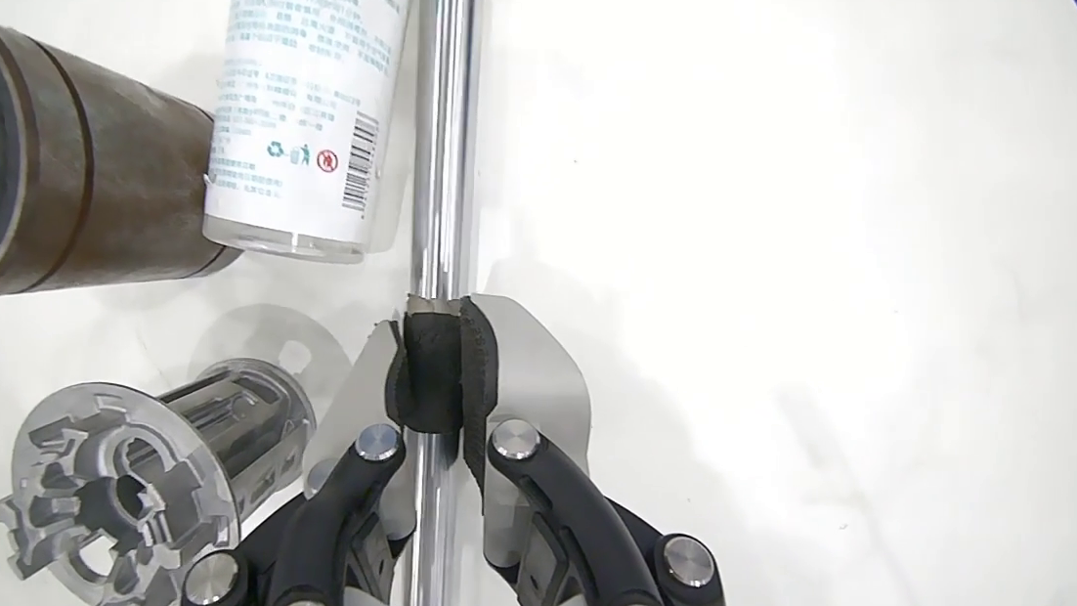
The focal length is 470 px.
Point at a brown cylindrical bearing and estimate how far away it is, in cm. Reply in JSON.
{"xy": [40, 170], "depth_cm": 7.9}
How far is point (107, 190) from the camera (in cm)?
9.1
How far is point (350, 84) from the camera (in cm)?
10.9
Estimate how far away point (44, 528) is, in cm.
10.0
